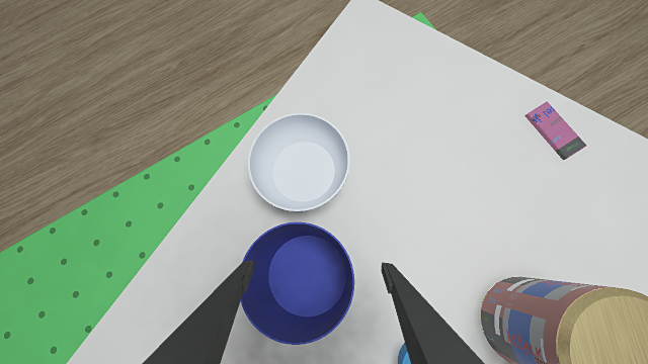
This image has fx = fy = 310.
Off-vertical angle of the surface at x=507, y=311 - 0 degrees
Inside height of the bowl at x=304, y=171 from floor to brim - 3.6cm
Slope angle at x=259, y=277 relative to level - 85 degrees
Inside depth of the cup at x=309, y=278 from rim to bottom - 7.0cm
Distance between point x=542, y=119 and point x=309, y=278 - 27.6cm
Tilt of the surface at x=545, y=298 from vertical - 0 degrees
